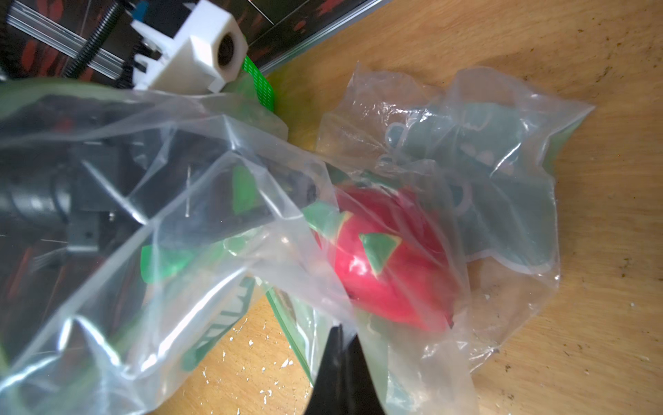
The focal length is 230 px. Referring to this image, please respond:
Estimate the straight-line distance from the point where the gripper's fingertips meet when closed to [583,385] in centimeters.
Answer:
17.0

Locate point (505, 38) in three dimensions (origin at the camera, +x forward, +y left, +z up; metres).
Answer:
(0.225, -0.165, 0.152)

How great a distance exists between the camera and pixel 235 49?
0.512 feet

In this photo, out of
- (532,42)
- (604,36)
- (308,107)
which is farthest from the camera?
(308,107)

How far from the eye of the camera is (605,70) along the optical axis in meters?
0.176

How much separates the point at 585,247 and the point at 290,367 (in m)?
0.295

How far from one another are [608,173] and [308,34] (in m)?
0.482

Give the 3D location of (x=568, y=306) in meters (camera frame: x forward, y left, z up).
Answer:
(0.156, -0.157, -0.064)

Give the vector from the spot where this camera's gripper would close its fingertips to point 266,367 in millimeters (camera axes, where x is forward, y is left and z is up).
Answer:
(202, 89, -143)

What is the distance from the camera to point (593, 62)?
0.595ft

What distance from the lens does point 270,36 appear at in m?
0.472

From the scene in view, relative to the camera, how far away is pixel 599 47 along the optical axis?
0.181 metres

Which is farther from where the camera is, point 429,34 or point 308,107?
point 308,107

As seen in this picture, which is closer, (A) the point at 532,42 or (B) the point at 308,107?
(A) the point at 532,42

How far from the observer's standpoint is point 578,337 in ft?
0.493

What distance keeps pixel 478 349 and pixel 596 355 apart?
6.5 cm

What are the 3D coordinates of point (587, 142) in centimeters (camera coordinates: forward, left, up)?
(17.1, -18.6, 4.4)

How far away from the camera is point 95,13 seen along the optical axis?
480mm

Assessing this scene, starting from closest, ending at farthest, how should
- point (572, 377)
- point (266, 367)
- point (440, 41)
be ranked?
1. point (572, 377)
2. point (440, 41)
3. point (266, 367)

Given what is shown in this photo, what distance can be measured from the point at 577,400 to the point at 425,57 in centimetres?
30.8

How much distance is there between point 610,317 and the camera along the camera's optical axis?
0.474 ft

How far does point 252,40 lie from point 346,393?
59.1cm

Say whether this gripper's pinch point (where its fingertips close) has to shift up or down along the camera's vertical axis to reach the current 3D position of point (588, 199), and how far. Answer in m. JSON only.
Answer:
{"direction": "up", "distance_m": 0.055}

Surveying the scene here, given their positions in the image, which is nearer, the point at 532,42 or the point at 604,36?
the point at 604,36

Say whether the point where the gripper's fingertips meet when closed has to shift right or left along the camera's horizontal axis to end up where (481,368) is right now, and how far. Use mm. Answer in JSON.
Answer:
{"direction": "right", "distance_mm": 108}

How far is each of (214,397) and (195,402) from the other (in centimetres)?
5.9

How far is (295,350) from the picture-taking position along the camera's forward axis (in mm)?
271
